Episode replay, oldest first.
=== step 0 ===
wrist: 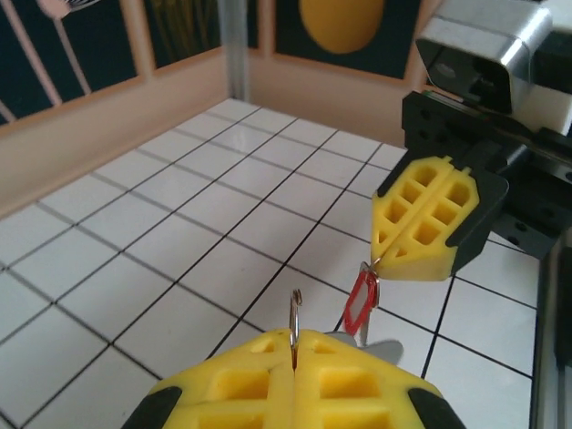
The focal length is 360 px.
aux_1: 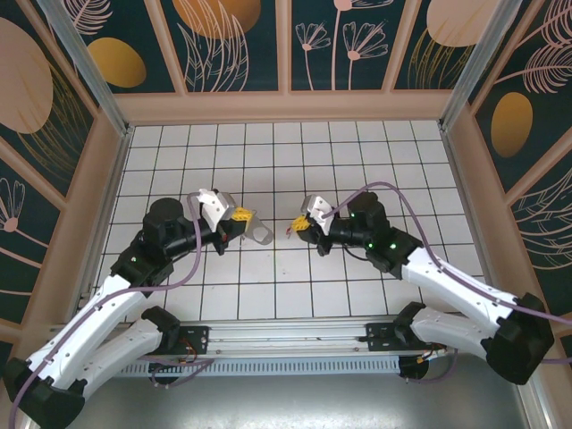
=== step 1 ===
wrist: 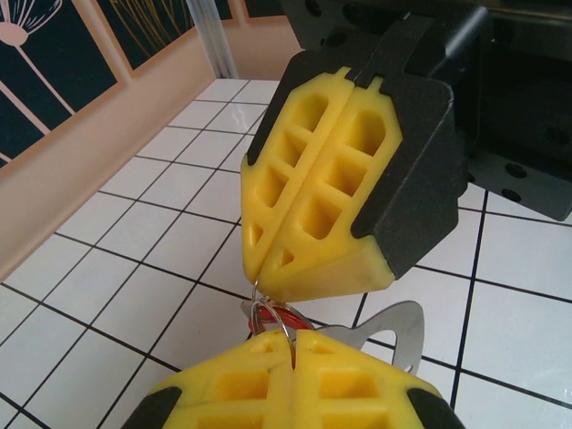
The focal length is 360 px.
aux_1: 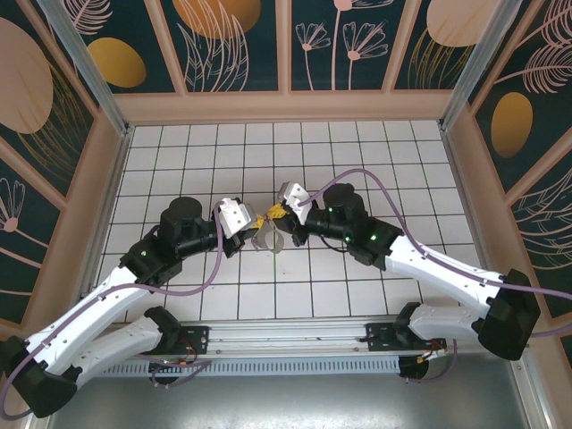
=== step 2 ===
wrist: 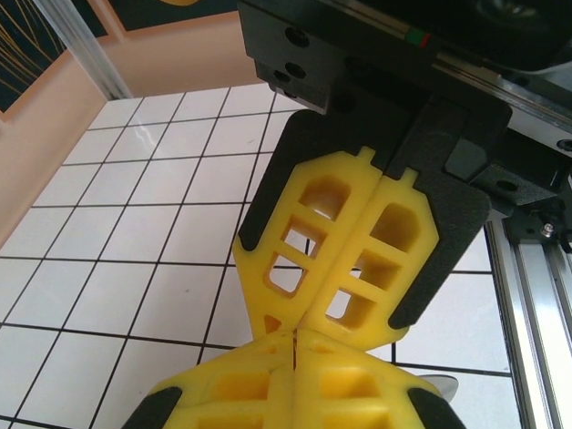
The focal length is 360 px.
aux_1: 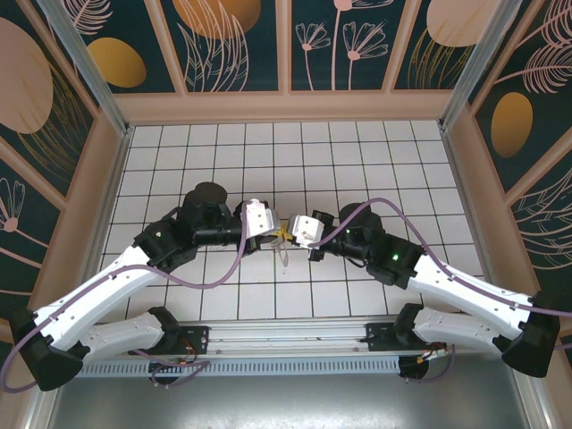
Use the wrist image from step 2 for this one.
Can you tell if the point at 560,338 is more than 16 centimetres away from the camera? yes
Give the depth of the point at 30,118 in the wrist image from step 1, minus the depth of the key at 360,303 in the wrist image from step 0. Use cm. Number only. 35.6
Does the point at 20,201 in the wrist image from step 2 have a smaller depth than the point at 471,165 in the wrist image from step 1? no
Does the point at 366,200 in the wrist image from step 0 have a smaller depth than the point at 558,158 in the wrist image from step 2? no
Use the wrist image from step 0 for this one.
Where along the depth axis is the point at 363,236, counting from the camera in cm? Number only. 52.6
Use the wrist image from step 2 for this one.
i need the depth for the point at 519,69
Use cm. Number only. 8.4
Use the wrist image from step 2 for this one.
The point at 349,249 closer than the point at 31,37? yes
